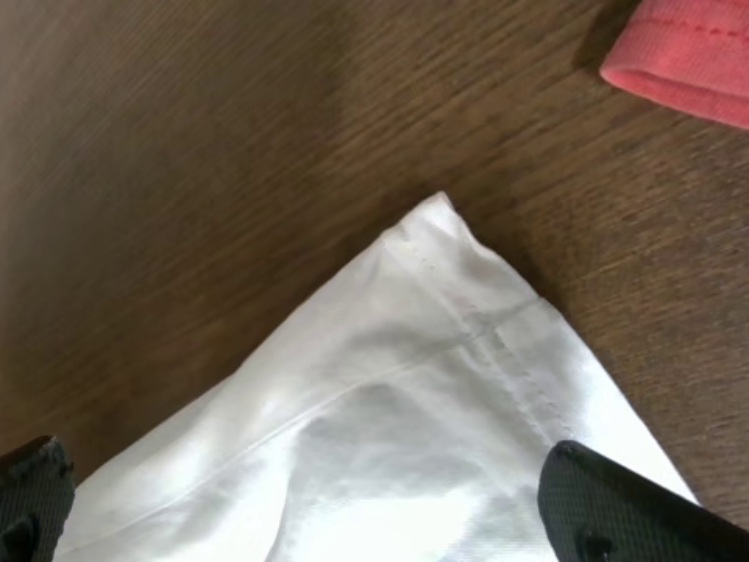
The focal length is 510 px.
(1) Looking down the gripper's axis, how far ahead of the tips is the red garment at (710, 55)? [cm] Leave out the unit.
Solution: 3.2
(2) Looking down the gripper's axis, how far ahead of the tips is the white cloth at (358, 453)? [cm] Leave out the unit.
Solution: 4.3
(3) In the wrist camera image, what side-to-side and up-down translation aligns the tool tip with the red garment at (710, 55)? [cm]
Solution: right: 7.6; up: 7.0
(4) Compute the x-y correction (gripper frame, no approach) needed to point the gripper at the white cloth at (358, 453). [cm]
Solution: right: 1.5; down: 3.7
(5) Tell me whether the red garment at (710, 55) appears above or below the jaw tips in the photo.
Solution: above
